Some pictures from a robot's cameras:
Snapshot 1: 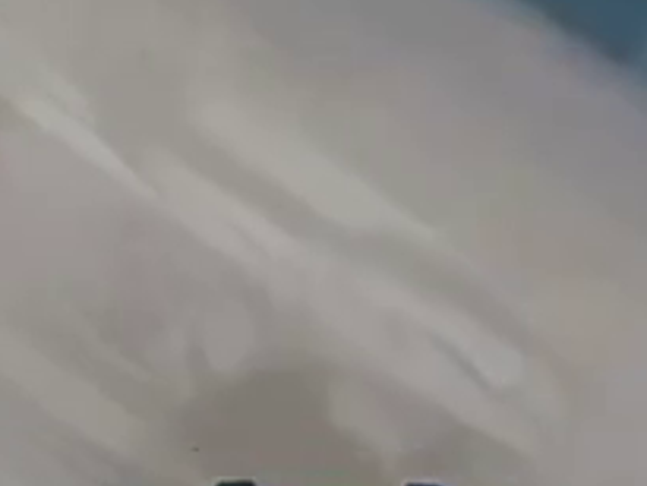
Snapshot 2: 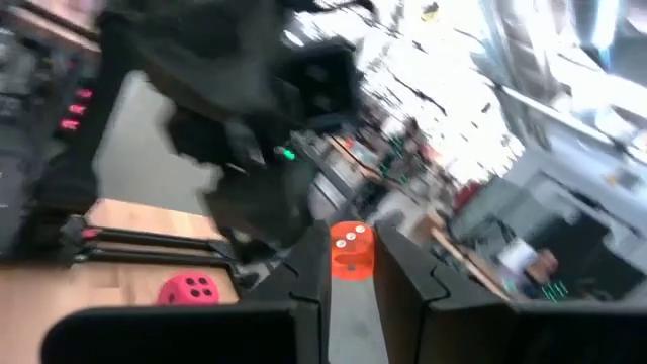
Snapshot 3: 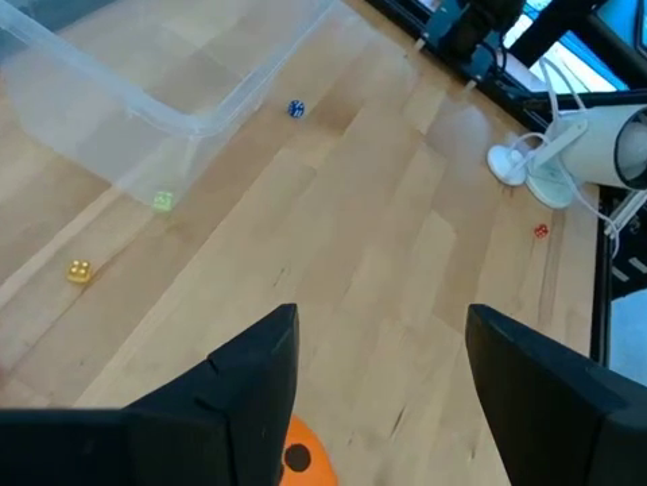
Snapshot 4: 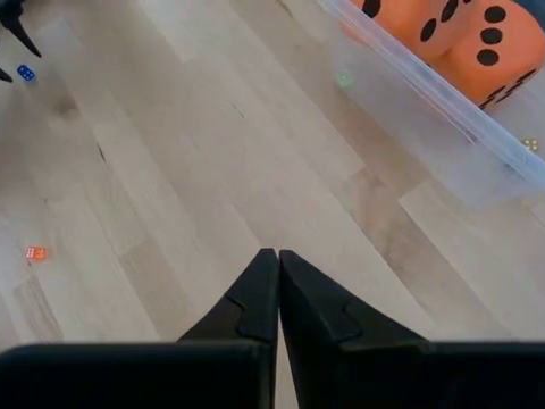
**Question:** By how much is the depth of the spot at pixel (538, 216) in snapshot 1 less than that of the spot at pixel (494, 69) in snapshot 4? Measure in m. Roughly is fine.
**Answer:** 0.05m

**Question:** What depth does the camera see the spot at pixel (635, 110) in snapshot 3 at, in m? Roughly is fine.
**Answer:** around 0.61m

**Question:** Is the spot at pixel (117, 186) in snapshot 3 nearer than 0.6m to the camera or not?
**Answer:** yes

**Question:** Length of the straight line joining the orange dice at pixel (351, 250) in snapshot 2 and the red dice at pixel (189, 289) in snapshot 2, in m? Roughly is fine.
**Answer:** around 0.54m

